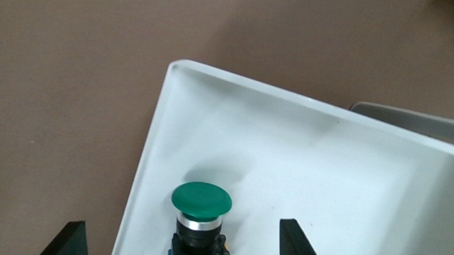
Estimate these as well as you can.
[request] After a 0.087 m push forward along its pointing axis, is the end effector still shy of the green-capped button?
[reply] Nope.
[request] Compute the lateral displacement of the green-capped button from the center of the fingertips.
[reply] 0.009 m to the right.
